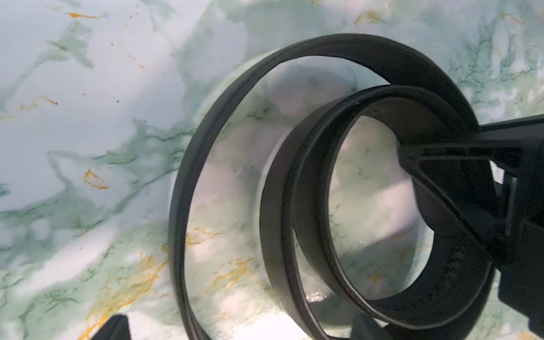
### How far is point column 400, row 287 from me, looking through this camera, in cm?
22.4

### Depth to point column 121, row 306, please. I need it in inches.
6.0

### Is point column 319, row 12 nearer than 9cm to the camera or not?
No

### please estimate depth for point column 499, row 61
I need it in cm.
27.1

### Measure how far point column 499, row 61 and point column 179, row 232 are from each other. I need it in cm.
26.6

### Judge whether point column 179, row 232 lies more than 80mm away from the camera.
Yes

